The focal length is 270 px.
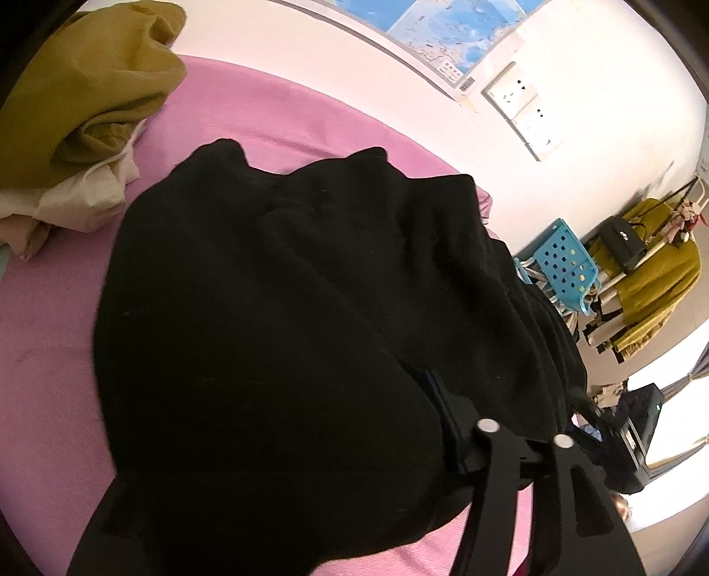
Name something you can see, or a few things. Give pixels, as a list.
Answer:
- curtain (665, 398)

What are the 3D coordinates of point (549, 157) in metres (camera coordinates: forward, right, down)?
(0.417, 0.445, -0.312)

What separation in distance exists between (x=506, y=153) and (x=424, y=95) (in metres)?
0.227

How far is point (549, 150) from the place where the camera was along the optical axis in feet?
1.300

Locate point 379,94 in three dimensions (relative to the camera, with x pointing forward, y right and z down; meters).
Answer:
(0.278, 0.039, -0.266)

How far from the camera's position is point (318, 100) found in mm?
255

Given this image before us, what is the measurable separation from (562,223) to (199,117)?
92.8cm

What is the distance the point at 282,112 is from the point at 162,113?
13.9 cm

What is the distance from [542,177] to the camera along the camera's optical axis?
470 millimetres

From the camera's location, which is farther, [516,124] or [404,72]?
[516,124]

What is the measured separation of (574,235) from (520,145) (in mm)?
432

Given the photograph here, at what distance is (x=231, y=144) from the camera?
144mm

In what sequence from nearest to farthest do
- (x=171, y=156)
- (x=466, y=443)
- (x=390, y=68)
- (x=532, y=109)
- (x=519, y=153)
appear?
(x=466, y=443) < (x=171, y=156) < (x=390, y=68) < (x=532, y=109) < (x=519, y=153)

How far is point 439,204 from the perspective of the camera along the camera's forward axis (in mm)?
181

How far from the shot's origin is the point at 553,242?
0.667 meters

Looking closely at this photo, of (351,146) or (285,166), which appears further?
(351,146)

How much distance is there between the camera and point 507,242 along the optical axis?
678 millimetres

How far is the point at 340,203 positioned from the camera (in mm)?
149
